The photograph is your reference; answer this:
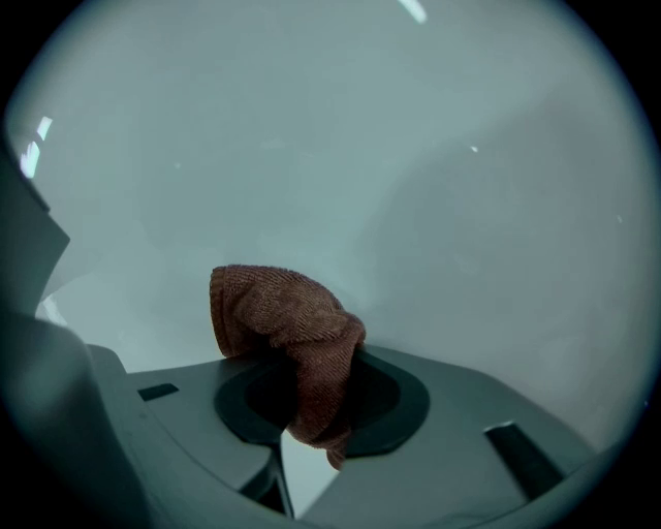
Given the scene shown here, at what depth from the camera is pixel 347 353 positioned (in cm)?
7.5

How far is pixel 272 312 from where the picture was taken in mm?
80

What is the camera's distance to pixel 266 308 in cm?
8.0

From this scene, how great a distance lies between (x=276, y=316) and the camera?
8.0 centimetres

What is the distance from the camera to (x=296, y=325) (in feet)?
0.25

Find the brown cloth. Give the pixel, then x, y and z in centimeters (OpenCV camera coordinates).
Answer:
[278, 310], at (-2.6, 2.5, 8.0)
